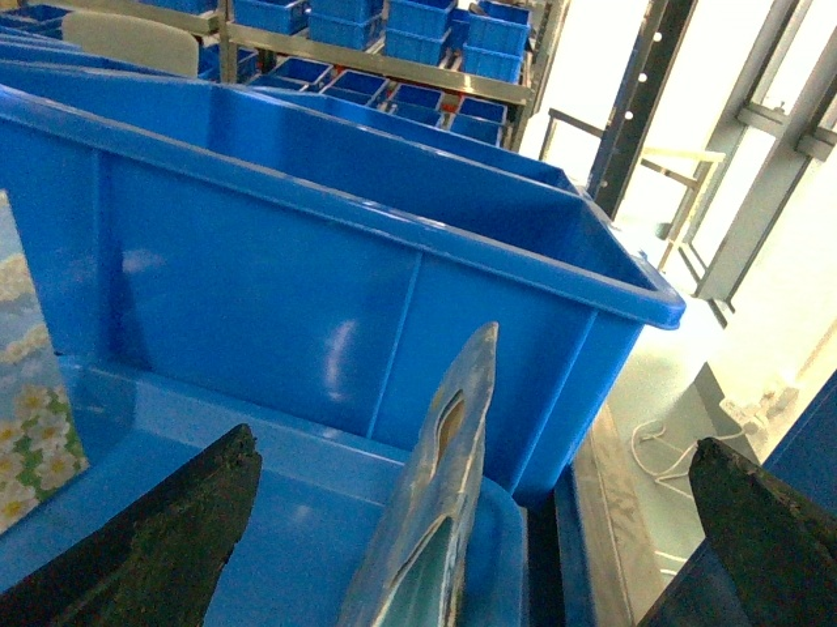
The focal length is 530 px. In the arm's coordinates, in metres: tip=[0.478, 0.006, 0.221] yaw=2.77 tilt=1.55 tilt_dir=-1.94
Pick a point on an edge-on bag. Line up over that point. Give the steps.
Edge-on bag: at (438, 511)
Where the gripper would land: (427, 590)
Error right in the image: about 0.000 m
Error up in the image: about 0.012 m
Image right, in the arm's axes = (cos(yaw), sin(yaw)) = (cos(2.77), sin(2.77)) = (-0.932, 0.363)
Image up, in the arm's axes = (-sin(yaw), cos(yaw)) = (-0.363, -0.932)
Move = error right * image right + error up * image up = 0.000 * (-0.932, 0.363) + 0.012 * (-0.363, -0.932) = (-0.004, -0.011) m
New position = tip + move = (0.478, 0.006) + (-0.004, -0.011) = (0.474, -0.005) m
Distance to move = sqrt((-0.004)^2 + (-0.011)^2) = 0.012 m
Lined up to begin with (within 0.02 m)? 0.012 < 0.02, so yes
